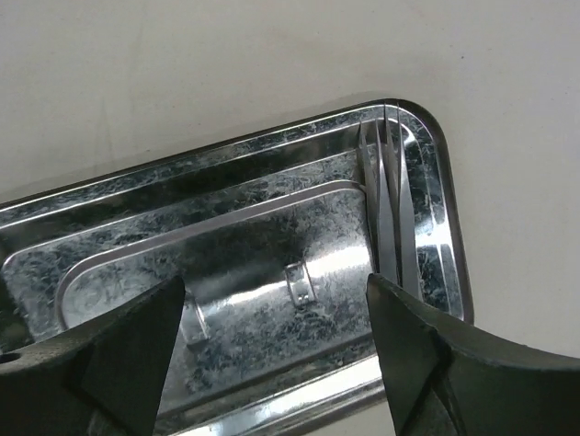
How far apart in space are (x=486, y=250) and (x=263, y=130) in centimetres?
14.9

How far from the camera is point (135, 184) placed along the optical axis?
0.17m

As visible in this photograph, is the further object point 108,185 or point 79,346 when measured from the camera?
point 108,185

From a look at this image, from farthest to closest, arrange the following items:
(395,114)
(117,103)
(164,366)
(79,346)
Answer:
(395,114), (117,103), (164,366), (79,346)

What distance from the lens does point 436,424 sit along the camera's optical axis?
0.262 ft

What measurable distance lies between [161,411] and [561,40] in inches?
11.75

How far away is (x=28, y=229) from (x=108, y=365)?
0.355 ft

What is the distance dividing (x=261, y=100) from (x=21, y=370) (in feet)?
0.46

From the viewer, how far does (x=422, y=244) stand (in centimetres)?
19.9

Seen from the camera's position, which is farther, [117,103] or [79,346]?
[117,103]

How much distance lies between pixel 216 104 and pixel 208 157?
2.5 cm

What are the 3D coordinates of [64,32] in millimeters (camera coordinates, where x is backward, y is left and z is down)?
(-152, 95, -79)

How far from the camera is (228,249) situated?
0.18 m

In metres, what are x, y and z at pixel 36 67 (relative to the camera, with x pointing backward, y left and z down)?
(-0.152, 0.107, -0.064)

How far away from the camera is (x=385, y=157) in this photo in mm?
188

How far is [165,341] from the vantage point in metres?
0.12

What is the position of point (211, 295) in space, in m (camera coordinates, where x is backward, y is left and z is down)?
(-0.182, 0.040, 0.039)

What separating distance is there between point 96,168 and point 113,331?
9.9 centimetres

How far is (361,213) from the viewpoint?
0.627ft

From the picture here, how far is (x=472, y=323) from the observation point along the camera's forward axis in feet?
0.70

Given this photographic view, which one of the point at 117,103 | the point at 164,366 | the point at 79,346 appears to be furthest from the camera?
the point at 117,103

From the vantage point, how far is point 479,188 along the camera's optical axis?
0.20 m

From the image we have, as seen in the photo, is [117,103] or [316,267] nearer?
[117,103]
